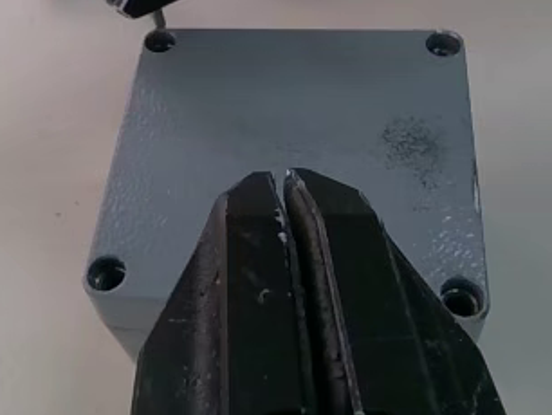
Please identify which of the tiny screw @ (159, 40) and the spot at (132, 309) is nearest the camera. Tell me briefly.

Going with the spot at (132, 309).

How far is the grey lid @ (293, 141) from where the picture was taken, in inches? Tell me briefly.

Depth: 5.7 in.

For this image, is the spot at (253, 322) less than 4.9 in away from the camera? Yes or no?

Yes

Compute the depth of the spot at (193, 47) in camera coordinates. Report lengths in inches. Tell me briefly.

About 6.3 in.

